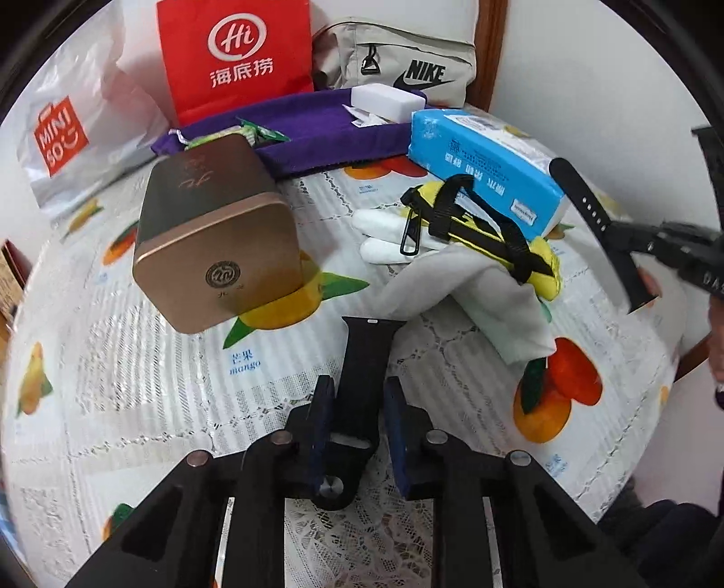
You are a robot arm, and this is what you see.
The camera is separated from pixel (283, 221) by 0.118 m.
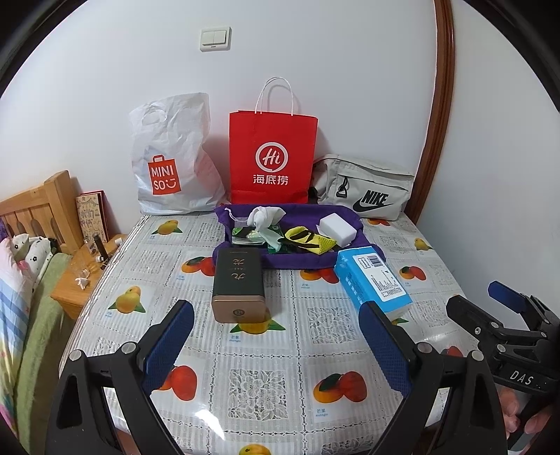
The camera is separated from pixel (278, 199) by 0.616 m.
